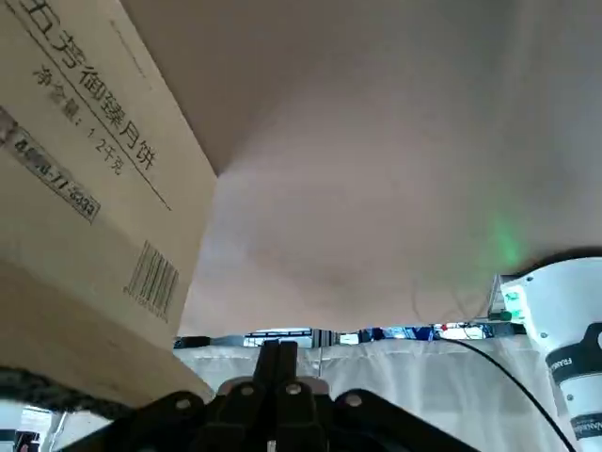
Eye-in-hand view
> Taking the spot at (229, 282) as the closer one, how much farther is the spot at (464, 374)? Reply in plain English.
From the camera, the spot at (464, 374) is more distant than the spot at (229, 282) by 22.1 in.
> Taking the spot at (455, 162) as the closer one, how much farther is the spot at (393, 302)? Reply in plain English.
From the camera, the spot at (393, 302) is more distant than the spot at (455, 162) by 11.3 in.
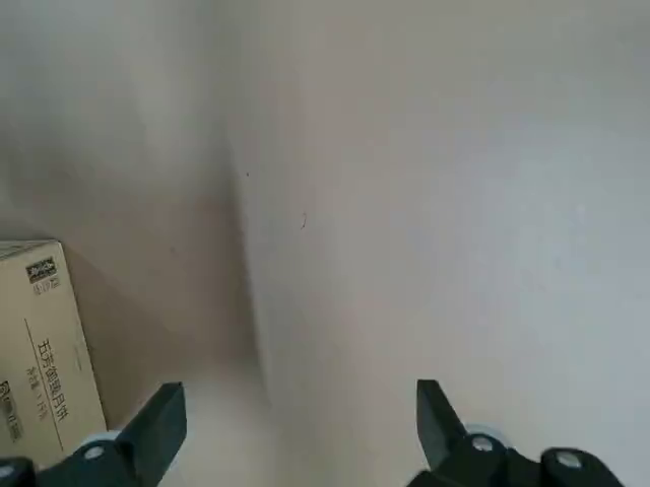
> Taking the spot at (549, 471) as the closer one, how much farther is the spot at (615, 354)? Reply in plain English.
From the camera, the spot at (615, 354) is more distant than the spot at (549, 471) by 19.0 in.
